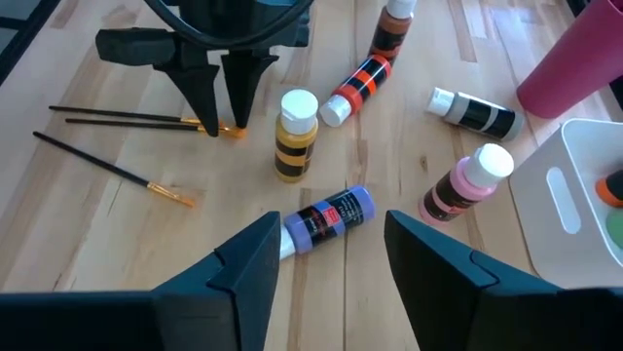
**So how far away from us is the yellow bottle at (x=295, y=136) in this picture?**
Maybe 24.4 cm.

**I'd like the distance from the camera to pixel (x=409, y=87).**
Depth: 38.4 cm.

**From the camera's point of view, is pixel (x=599, y=53) or pixel (x=213, y=28) farther away?**
Looks like pixel (x=599, y=53).

**As seen in the photo, which lies farther from the camera: pixel (x=505, y=276) or pixel (x=326, y=146)?**
Pixel (x=326, y=146) is more distant.

